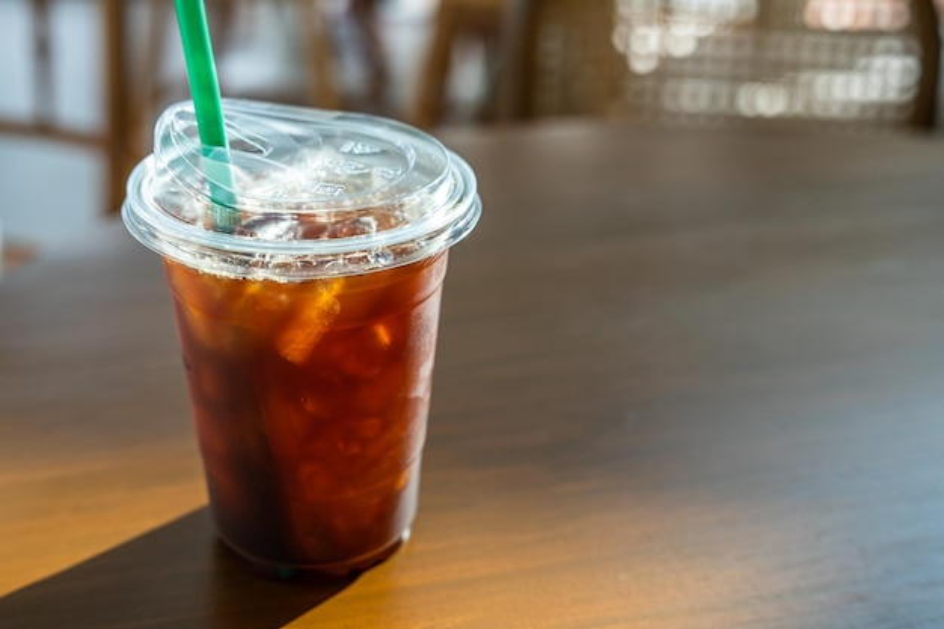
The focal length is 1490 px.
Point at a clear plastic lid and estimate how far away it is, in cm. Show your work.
Location: (297, 193)
Endpoints: (128, 190), (478, 199)
Size in pixels = sqrt((478 - 128)**2 + (199 - 190)**2) = 350 px
Physical size ~ 9.8 cm
Distance from the camera = focal length * physical size / size in pixels = 1490 * 9.8 / 350 = 41.7 cm
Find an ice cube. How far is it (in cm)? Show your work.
Location: (309, 322)
Endpoints: (285, 359), (338, 278)
Size in pixels = sqrt((338 - 285)**2 + (359 - 278)**2) = 97 px
Physical size ~ 2.7 cm
Distance from the camera = focal length * physical size / size in pixels = 1490 * 2.7 / 97 = 41.5 cm
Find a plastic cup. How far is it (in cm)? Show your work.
Location: (303, 319)
Endpoints: (290, 110), (321, 567)
Size in pixels = sqrt((321 - 290)**2 + (567 - 110)**2) = 458 px
Physical size ~ 12.9 cm
Distance from the camera = focal length * physical size / size in pixels = 1490 * 12.9 / 458 = 42.0 cm
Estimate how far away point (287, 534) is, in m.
0.437
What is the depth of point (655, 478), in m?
0.494
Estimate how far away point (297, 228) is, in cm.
40.5
